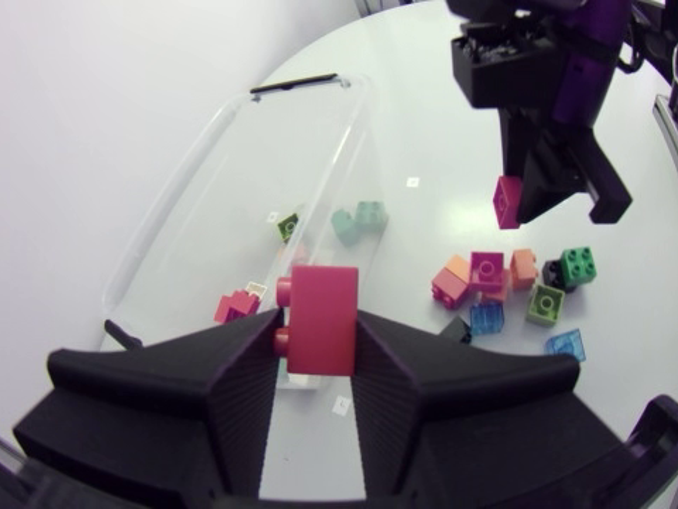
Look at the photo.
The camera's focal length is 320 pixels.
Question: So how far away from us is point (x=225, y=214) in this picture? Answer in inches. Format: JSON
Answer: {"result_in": 13.4}

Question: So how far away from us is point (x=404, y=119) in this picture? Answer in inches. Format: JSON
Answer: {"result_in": 18.4}

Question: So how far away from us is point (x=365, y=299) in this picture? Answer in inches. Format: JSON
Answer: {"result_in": 13.7}

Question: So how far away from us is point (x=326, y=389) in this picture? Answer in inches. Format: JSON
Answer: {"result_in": 12.2}

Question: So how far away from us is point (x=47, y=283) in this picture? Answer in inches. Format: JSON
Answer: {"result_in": 14.4}

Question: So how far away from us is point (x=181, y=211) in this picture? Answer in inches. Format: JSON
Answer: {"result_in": 11.6}

